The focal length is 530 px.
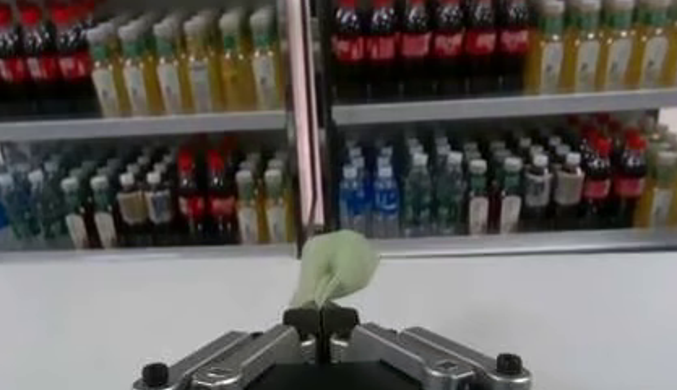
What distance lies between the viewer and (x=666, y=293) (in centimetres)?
37.4

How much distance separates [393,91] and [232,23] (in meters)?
0.384

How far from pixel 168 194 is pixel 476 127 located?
2.688ft

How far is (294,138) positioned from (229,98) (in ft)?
0.663

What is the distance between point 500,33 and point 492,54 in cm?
4.5

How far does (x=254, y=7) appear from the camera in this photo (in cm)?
143.0

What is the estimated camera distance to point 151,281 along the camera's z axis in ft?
1.360

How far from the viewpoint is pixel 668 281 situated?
387mm

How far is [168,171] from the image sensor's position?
1.337 metres

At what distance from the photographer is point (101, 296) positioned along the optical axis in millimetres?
398

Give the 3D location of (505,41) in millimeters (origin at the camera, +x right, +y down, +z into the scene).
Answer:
(357, -326, 1160)

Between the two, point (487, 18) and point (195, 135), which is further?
point (195, 135)

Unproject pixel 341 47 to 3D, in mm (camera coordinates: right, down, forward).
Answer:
(7, -315, 1170)

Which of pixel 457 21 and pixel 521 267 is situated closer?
pixel 521 267

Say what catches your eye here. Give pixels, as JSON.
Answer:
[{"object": "green tuft", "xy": [336, 265]}]

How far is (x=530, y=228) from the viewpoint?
4.148ft

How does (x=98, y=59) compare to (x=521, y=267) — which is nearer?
(x=521, y=267)

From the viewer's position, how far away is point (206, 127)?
1.210 m
